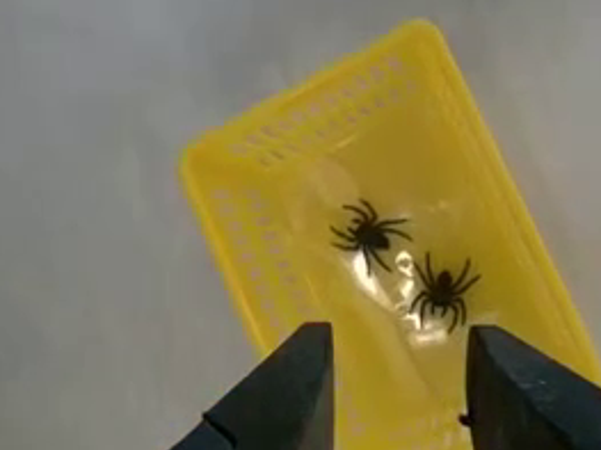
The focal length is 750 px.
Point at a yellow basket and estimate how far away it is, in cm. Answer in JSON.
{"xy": [375, 133], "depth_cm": 32.5}
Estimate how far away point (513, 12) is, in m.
0.315
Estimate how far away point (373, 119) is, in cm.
31.9
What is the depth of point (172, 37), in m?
0.354
